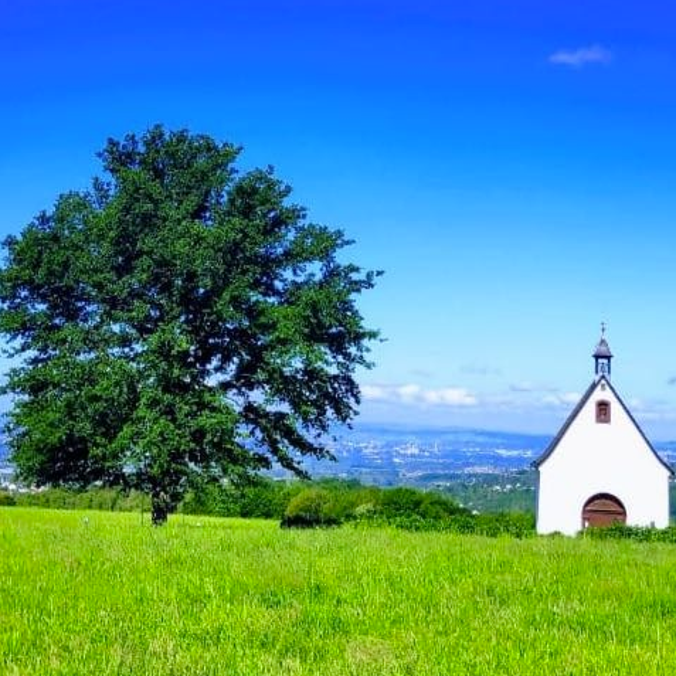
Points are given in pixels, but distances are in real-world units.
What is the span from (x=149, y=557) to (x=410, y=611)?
4207mm

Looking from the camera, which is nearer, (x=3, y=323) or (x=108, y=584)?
(x=108, y=584)

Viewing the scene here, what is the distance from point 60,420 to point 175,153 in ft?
32.8

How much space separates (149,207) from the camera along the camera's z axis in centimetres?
2827

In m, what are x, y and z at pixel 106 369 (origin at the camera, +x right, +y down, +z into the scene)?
(-7.01, 0.94, 26.26)

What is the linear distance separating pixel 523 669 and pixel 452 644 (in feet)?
2.81

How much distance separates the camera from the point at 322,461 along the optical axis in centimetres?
3049

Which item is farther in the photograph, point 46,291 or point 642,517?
point 642,517

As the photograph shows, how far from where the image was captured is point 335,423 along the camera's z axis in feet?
99.9

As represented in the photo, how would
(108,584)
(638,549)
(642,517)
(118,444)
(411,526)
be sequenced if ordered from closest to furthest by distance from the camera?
1. (108,584)
2. (638,549)
3. (411,526)
4. (118,444)
5. (642,517)

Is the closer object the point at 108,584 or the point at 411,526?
the point at 108,584

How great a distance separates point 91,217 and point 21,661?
76.8 feet

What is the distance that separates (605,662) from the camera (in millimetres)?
6690

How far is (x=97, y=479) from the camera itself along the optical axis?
1167 inches

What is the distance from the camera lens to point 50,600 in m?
8.39

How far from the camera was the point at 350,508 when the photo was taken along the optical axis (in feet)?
211

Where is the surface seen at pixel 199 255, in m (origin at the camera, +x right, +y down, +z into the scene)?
(-4.28, -2.53, 26.67)

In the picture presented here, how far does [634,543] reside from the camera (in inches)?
729

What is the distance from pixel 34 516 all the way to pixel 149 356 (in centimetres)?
1979

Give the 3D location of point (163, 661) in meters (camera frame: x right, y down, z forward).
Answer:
(-1.32, 2.44, 6.55)

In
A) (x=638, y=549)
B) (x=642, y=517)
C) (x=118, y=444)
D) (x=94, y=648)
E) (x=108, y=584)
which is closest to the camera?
(x=94, y=648)

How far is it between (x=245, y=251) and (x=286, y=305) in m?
2.20

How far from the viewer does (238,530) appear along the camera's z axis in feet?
54.1
